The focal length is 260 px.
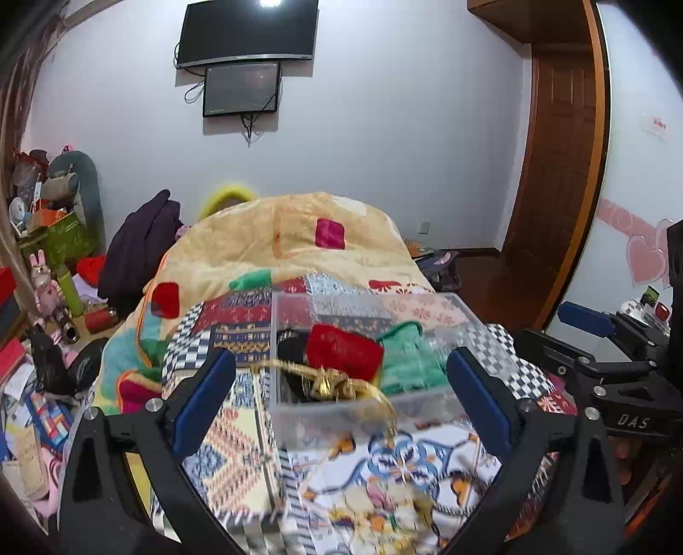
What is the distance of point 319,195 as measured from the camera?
78.3 centimetres

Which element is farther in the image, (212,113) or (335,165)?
(335,165)

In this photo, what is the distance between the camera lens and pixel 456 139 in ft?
4.97

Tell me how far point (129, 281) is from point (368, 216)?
2.453 feet

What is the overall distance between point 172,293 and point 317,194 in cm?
51.1

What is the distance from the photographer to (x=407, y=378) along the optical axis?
0.23 m

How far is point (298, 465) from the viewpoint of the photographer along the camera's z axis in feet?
0.63

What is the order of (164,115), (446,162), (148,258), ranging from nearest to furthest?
(148,258) → (164,115) → (446,162)

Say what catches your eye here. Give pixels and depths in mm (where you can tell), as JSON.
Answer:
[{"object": "yellow blanket", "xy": [273, 239], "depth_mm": 666}, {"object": "green glove", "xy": [408, 359], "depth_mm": 246}, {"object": "gold band", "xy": [333, 380]}, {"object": "clear plastic bin", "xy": [342, 416]}, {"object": "door", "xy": [555, 170], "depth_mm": 1351}, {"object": "red pouch", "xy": [344, 350], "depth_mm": 228}]

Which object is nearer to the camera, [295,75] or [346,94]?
[295,75]

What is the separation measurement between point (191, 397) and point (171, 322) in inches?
21.14

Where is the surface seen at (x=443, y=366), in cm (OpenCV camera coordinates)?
(9.9, 8.8, 23.1)

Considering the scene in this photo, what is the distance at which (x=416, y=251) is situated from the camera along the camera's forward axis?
1.50 m

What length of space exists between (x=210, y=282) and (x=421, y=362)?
502 mm

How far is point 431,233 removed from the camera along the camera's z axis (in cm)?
186.8

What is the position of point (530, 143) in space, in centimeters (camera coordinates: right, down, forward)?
(154.1, -108.2, 152.8)

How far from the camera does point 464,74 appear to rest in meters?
1.26

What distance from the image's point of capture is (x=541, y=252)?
162.5 cm
